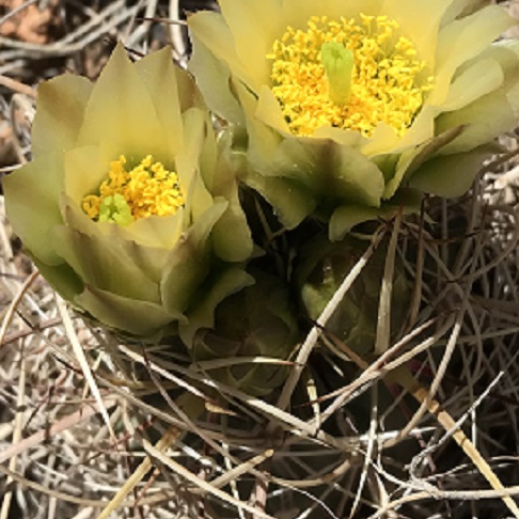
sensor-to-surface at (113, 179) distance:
257mm
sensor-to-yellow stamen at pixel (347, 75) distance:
253mm
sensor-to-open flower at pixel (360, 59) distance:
261mm
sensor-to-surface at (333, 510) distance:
298mm
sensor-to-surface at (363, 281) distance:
263mm
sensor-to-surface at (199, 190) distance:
247mm
